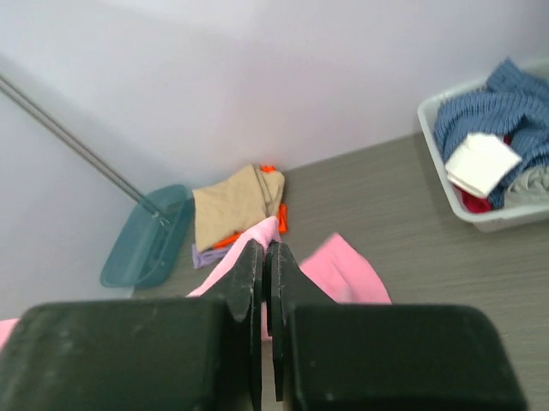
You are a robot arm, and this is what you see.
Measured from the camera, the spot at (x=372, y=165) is 84.9 centimeters away.
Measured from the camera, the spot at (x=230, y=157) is 99.6 centimeters away.
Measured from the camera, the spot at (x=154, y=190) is 116.8 centimeters away.
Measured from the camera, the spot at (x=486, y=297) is 55.0 centimeters away.
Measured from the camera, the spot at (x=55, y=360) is 3.1 centimeters away.
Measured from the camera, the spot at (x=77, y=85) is 85.3 centimeters away.
